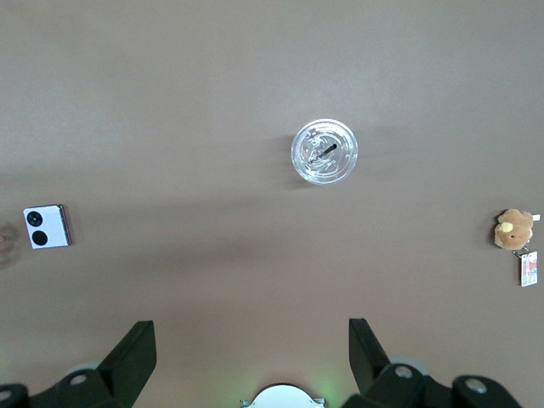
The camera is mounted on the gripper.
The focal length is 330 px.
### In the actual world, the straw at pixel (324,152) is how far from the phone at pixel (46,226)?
56.6cm or so.

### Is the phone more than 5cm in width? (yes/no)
Yes.

